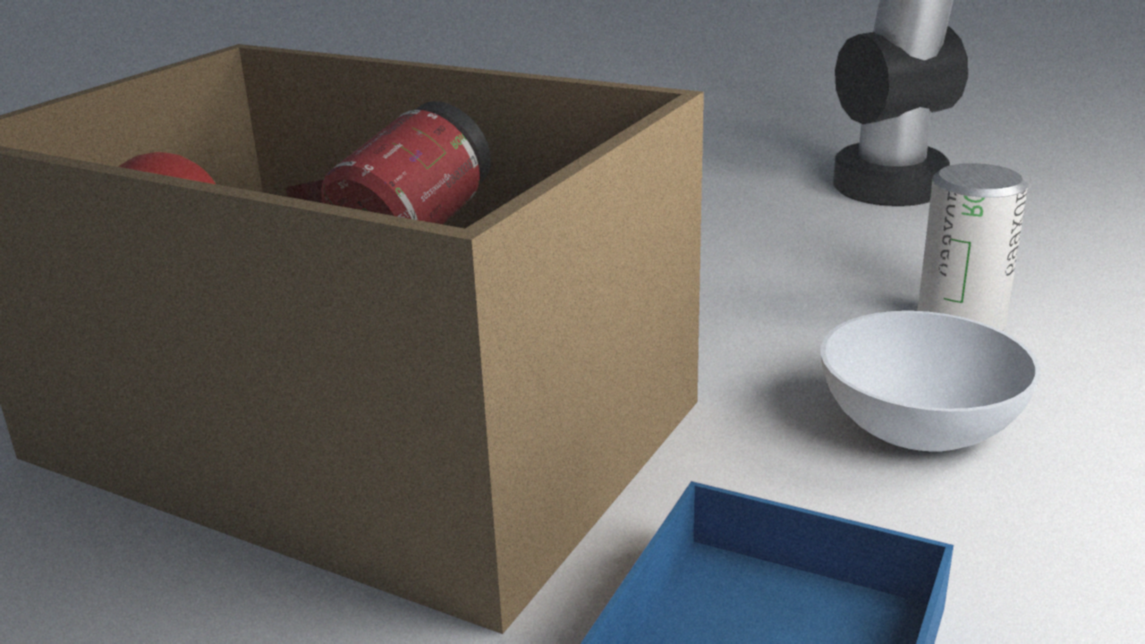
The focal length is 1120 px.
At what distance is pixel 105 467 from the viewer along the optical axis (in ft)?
2.283

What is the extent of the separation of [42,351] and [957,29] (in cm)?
154.4

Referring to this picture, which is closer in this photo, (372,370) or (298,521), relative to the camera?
(372,370)

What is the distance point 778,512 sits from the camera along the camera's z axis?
0.601 meters

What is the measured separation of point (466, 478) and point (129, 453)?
255 mm

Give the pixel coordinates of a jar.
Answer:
(414, 166)

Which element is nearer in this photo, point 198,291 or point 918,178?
point 198,291

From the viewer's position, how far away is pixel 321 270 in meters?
0.532

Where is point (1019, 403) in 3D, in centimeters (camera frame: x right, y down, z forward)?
(27.0, 4.9, 67.5)

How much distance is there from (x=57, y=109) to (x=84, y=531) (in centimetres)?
26.7

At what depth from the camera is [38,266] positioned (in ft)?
2.104

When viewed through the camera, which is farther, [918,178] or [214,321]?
[918,178]

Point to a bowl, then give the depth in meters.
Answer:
[928,377], 0.776 meters

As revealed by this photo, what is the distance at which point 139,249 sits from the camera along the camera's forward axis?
591 millimetres

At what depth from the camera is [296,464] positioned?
1.975 feet

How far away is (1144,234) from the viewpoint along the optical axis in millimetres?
1021

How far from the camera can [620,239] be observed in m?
0.615

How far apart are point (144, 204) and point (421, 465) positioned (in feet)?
0.646

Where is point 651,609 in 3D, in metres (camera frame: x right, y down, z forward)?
(0.042, 0.151, 0.586)
